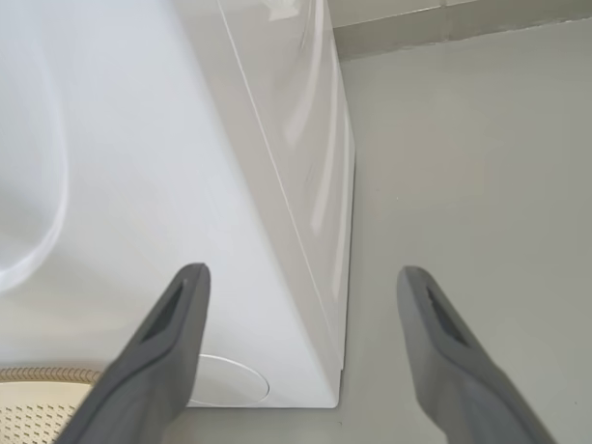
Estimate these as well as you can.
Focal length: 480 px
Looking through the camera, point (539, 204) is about 53 cm away.
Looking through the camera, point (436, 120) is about 69 cm away.
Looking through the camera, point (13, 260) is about 33 cm away.
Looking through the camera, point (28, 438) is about 44 cm away.
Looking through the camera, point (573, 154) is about 57 cm away.
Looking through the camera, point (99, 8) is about 18 cm away.
